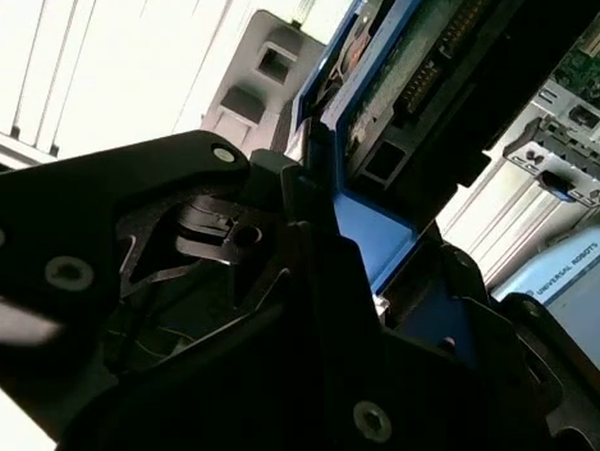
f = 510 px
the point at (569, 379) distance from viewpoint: 10.5 centimetres.
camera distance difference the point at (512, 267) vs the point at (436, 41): 44.0 centimetres.
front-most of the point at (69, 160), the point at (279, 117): The point at (69, 160).
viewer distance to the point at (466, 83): 11.6 centimetres.
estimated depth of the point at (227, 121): 47.3 centimetres.
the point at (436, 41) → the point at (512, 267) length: 49.4 centimetres.
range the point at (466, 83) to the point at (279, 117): 35.9 centimetres.
